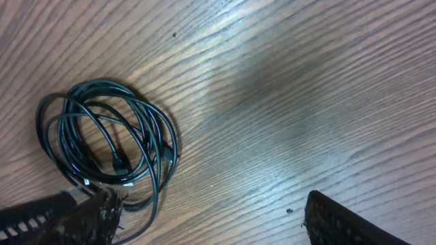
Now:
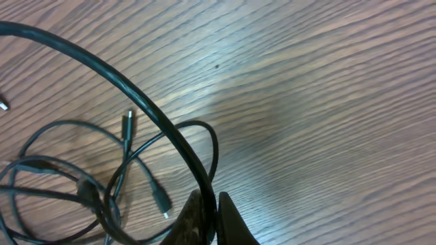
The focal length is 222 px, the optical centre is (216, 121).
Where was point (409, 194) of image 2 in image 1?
[401, 149]
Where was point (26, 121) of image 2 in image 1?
[19, 113]
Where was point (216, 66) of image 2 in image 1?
[174, 34]
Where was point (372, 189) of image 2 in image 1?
[357, 147]
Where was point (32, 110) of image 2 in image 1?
[20, 103]
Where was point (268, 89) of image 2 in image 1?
[231, 52]
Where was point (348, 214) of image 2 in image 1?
[333, 174]
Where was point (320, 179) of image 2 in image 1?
[299, 141]
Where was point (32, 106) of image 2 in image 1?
[19, 99]
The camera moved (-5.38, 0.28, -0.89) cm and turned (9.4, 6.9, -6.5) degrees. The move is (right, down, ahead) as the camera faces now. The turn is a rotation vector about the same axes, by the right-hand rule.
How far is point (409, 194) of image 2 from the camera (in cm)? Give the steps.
Same point in image 1: (401, 149)
Lens distortion: small
Without the rotation = (401, 149) rotated by (-9.4, -6.9, 6.5) degrees = (360, 202)
Parallax in x = 360 − 409 = -49 px
Pixels from centre = 360 − 216 = 144 px
Depth = (focal length × move right − pixels from centre × move ahead) ÷ parallax = (222 × (-5.38) − 144 × (-0.89)) ÷ (-49) = (-1194.36 − (-128.16)) ÷ (-49) = -1066.2 ÷ (-49) = 21.8 cm
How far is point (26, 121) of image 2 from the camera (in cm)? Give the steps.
Same point in image 1: (19, 113)
Lens distortion: small
Without the rotation = (19, 113) rotated by (-9.4, -6.9, 6.5) degrees = (-34, 124)
Parallax in x = -34 − 26 = -60 px
Pixels from centre = -34 − 216 = -250 px
Depth = (focal length × move right − pixels from centre × move ahead) ÷ parallax = (222 × (-5.38) − (-250) × (-0.89)) ÷ (-60) = (-1194.36 − 222.5) ÷ (-60) = -1416.86 ÷ (-60) = 23.6 cm
